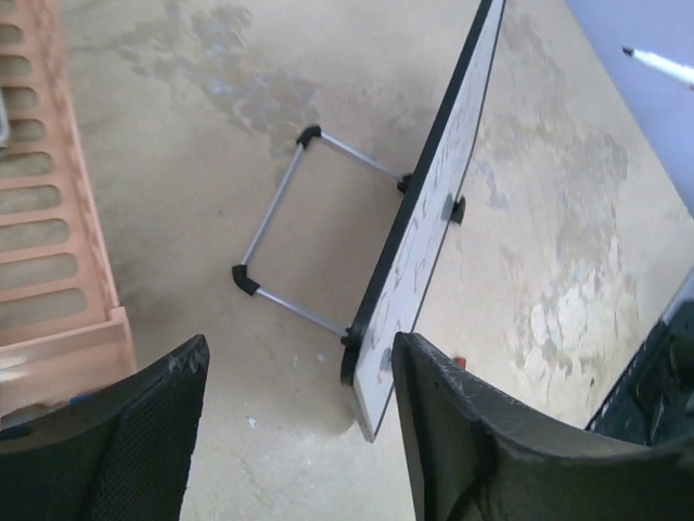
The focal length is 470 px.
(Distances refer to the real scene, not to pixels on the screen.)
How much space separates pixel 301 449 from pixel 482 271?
24.7 cm

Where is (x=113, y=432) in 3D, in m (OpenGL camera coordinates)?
(-0.041, -0.030, -0.079)

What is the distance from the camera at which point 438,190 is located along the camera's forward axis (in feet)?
0.84

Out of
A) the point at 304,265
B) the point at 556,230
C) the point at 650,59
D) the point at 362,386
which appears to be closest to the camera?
the point at 362,386

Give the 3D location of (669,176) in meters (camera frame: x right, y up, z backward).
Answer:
(0.509, 0.133, -0.744)

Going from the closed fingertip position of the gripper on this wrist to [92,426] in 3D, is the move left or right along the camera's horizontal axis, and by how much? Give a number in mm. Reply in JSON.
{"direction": "left", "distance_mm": 30}

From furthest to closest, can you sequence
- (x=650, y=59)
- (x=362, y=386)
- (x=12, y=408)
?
(x=650, y=59), (x=12, y=408), (x=362, y=386)

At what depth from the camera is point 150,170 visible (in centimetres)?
33.6

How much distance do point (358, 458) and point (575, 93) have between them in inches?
21.82

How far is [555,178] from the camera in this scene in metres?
0.56

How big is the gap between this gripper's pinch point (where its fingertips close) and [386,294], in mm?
49

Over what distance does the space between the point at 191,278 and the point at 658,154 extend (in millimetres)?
746

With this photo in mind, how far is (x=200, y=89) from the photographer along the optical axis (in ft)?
1.22

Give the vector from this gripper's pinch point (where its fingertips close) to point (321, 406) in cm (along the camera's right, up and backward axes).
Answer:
(-0.8, -8.4, -20.5)

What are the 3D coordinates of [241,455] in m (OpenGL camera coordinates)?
(-0.073, -0.134, -0.316)

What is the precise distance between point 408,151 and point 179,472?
1.295 feet

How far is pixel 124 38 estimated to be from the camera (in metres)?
0.35

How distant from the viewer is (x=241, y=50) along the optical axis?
39.9 cm

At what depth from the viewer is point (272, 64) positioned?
16.19 inches

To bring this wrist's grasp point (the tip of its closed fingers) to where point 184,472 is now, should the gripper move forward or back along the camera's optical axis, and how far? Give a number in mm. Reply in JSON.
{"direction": "back", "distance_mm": 28}

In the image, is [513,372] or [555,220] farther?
[555,220]

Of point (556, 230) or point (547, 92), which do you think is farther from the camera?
point (547, 92)

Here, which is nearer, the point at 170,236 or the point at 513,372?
the point at 170,236

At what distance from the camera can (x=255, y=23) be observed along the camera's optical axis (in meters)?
0.41

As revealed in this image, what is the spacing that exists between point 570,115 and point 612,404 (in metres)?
0.36

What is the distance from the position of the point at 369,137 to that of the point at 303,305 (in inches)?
7.00

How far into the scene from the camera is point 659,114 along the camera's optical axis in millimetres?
711
